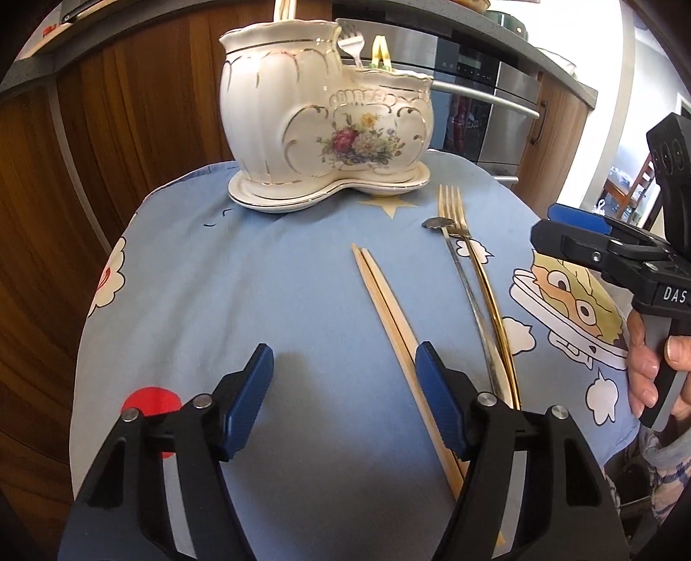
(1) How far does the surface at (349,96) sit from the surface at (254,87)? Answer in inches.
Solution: Roughly 2.6 in in a straight line.
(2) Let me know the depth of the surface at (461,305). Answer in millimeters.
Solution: Approximately 152 mm.
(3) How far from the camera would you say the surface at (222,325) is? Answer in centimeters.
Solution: It's roughly 13.3 cm from the lens.
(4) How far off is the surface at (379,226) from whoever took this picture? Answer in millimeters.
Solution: About 202 mm.
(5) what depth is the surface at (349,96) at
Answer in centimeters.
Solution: Somewhere near 15.0 cm.
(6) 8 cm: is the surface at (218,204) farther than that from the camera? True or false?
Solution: True
